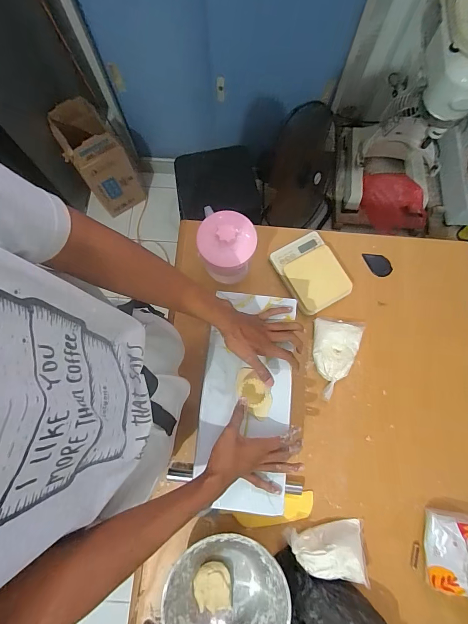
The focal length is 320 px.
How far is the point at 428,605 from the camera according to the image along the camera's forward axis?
614 millimetres

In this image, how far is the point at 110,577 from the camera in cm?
35.8

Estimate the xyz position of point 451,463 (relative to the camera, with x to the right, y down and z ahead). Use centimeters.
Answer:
(46.0, 32.0, 67.4)

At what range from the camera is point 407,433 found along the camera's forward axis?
2.298 ft

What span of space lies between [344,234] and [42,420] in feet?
2.446

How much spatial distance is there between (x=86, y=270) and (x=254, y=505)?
1.492ft

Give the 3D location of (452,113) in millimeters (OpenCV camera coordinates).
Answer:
(729, -659, 1062)

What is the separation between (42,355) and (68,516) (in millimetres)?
164

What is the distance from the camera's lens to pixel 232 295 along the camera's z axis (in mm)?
628

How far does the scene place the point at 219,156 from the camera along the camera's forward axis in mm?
1180

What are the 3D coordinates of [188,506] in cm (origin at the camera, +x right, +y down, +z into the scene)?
(-5.9, 25.5, 42.7)

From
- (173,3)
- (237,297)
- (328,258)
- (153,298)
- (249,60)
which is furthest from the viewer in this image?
(249,60)

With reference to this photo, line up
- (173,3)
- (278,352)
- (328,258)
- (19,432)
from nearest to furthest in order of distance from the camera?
1. (19,432)
2. (278,352)
3. (328,258)
4. (173,3)

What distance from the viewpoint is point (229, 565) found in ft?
2.102

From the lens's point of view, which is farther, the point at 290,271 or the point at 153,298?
the point at 290,271

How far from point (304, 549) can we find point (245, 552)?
0.116 m

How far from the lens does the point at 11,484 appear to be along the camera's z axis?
0.260 meters

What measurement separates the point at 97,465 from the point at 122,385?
90 mm

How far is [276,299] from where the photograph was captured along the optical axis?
624 millimetres

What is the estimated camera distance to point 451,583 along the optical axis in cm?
57.8

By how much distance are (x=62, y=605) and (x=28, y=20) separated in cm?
185.7

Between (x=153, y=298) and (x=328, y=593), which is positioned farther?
(x=328, y=593)
